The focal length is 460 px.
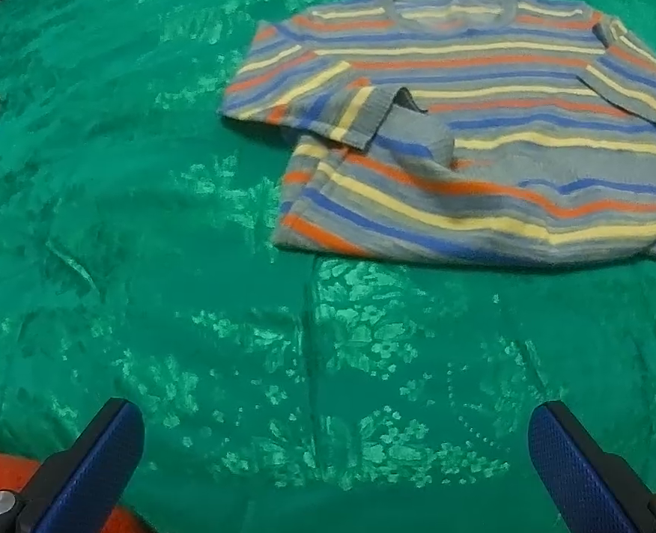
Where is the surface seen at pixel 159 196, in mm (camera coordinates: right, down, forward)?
(-148, -62, 387)

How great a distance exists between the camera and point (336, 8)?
522 millimetres

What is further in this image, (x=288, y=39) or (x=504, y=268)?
(x=288, y=39)

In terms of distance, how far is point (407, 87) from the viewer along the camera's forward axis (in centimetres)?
42.0

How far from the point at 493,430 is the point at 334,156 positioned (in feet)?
0.808

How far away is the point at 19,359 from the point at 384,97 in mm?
380

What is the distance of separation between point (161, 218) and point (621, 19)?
605 mm

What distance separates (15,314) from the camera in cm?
34.0

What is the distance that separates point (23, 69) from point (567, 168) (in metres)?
0.800

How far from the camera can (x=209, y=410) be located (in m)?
0.282

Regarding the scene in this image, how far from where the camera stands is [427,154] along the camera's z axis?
350 mm

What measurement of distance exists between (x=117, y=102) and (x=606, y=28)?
586 millimetres

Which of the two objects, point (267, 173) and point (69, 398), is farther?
point (267, 173)

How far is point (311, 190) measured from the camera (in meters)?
0.361

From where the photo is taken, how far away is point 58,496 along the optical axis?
2.73 inches

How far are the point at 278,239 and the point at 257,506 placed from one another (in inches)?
7.40

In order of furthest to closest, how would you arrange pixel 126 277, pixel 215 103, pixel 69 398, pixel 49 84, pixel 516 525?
pixel 49 84
pixel 215 103
pixel 126 277
pixel 69 398
pixel 516 525

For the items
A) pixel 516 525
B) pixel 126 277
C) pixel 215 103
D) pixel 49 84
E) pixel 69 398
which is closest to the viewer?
pixel 516 525

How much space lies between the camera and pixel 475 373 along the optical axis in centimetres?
27.2

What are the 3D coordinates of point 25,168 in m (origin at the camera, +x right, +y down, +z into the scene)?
(-0.357, -0.116, 0.454)

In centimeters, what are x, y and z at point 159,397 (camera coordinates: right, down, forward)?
(-11.3, 8.7, 28.9)

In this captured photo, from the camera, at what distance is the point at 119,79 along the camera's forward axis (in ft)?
1.672

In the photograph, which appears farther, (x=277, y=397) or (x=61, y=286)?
(x=61, y=286)
